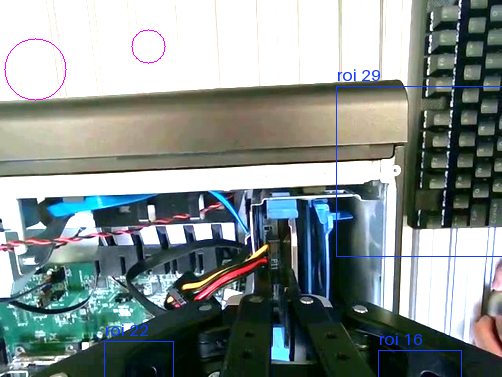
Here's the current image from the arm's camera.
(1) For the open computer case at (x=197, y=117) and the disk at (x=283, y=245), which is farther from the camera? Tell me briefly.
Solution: the disk
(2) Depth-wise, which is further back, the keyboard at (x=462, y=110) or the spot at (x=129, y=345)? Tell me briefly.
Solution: the keyboard at (x=462, y=110)
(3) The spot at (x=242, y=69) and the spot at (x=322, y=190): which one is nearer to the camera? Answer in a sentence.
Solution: The spot at (x=322, y=190) is closer to the camera.
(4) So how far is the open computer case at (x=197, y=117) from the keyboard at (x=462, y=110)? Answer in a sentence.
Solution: I'd say 0.254m.
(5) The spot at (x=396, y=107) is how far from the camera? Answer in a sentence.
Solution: It's about 0.141m away.
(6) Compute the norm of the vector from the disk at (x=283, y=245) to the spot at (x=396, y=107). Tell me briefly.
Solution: Looks like 0.090m.
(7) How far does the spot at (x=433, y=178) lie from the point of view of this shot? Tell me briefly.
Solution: Close to 0.283m.
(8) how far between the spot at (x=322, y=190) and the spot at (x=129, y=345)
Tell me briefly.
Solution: Somewhere around 0.110m.
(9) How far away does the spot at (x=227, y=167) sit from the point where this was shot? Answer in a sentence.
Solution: The depth is 0.148m.
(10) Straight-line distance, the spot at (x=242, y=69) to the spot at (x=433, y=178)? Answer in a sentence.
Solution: That's roughly 0.210m.
